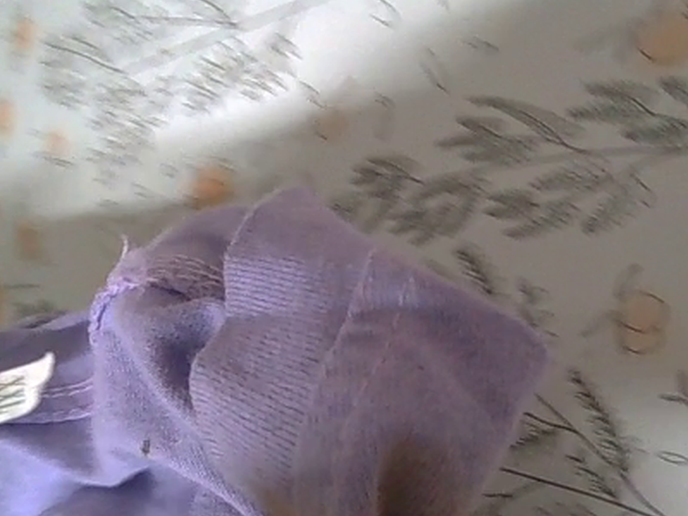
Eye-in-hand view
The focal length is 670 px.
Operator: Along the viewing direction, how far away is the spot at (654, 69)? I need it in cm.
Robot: 14.7 centimeters
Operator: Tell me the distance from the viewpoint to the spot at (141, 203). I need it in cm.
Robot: 23.7 centimeters
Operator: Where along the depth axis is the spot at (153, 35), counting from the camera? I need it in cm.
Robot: 23.9 centimeters
